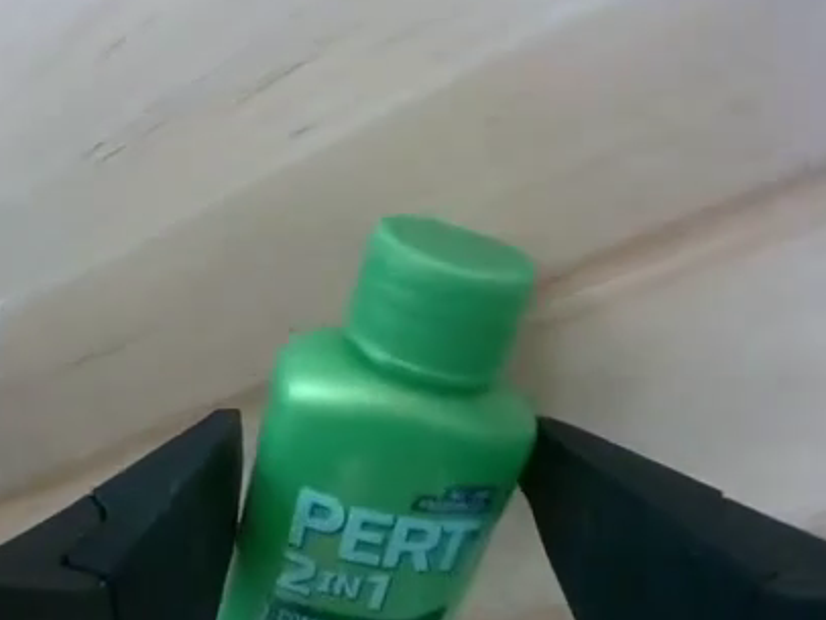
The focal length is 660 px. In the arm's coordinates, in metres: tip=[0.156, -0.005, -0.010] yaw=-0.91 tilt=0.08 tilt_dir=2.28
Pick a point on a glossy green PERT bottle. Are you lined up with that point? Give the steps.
Glossy green PERT bottle: at (383, 482)
Spot straight below the gripper: (387, 440)
Gap right in the image: about 0.000 m
Gap up in the image: about 0.009 m (as if seen from straight overhead; perspective puts the point's pixel below the landing spot)
Image right, in the arm's axes = (cos(yaw), sin(yaw)) = (cos(-0.91), sin(-0.91)) = (0.614, -0.790)
Image up, in the arm's axes = (-sin(yaw), cos(yaw)) = (0.790, 0.614)
Move = gap right * image right + gap up * image up = 0.000 * (0.614, -0.790) + 0.009 * (0.790, 0.614) = (0.007, 0.006) m
New position = tip + move = (0.156, -0.005) + (0.007, 0.006) = (0.163, 0.001) m
Distance to move = sqrt(0.007^2 + 0.006^2) = 0.009 m
Lined up (within 0.02 m)? 0.009 < 0.02, so yes
